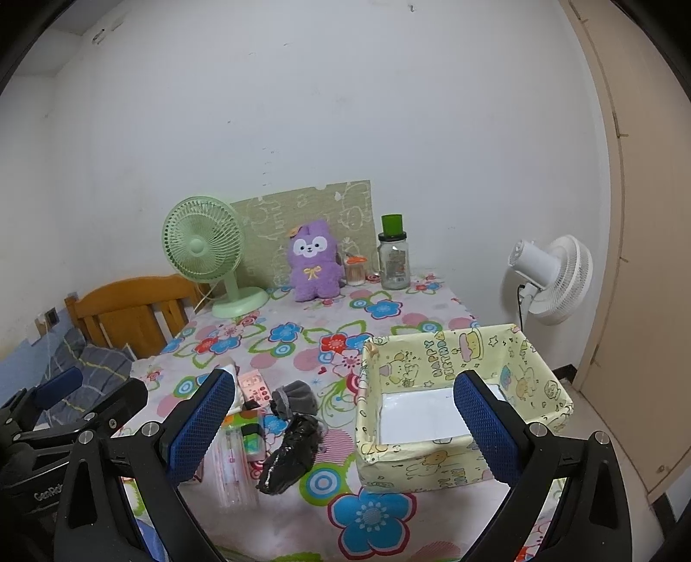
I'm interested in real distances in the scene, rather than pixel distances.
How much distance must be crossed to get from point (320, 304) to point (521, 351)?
1.578 ft

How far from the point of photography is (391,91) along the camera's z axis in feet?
1.928

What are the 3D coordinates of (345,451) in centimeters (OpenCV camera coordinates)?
(0.3, 17.9, 27.1)

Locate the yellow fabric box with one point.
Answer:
(449,389)

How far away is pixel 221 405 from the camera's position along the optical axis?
0.301 feet

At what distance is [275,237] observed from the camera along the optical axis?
76.5 cm

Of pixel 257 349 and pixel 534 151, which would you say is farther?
pixel 534 151

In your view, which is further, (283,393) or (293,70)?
(293,70)

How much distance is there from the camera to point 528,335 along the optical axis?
36.61 inches

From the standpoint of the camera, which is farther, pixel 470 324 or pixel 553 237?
pixel 553 237

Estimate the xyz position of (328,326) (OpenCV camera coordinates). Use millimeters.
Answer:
(-32, 62, 551)

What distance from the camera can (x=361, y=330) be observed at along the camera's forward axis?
51.7 centimetres

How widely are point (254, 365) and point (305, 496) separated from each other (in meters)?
0.276

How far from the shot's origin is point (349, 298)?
0.661m

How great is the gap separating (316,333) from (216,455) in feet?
1.055

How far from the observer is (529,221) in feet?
2.383

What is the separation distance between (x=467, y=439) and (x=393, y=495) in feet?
0.371

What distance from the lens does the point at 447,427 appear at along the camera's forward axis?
26.9cm
